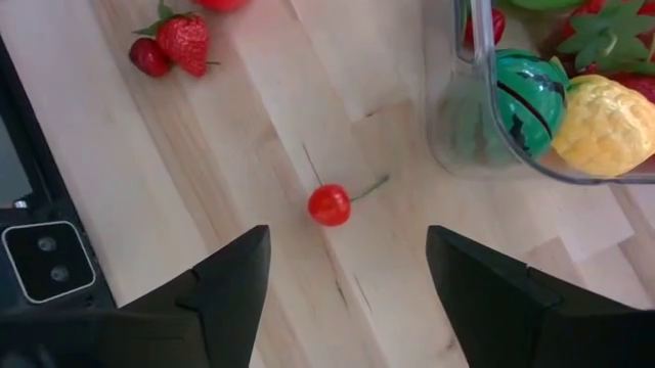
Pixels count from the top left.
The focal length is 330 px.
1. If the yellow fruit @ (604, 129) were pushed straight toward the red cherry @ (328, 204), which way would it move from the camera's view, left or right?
left
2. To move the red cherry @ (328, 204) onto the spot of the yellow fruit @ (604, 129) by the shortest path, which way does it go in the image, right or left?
right
